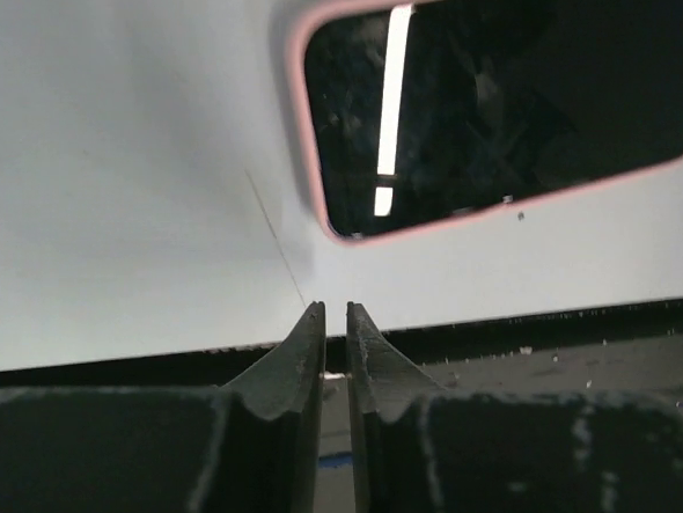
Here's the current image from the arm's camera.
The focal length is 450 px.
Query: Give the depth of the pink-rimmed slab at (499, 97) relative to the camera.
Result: 0.15 m
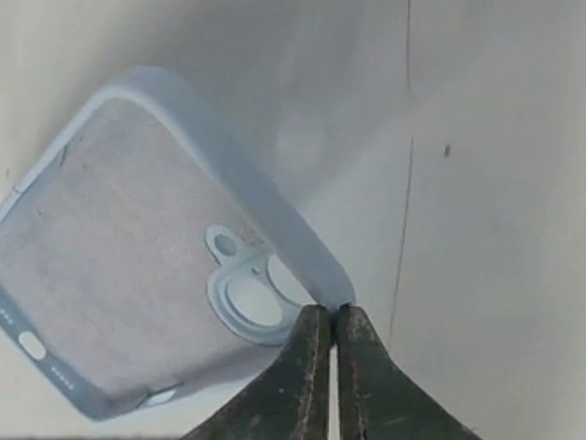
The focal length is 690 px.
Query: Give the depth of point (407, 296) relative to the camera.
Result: 0.22 m
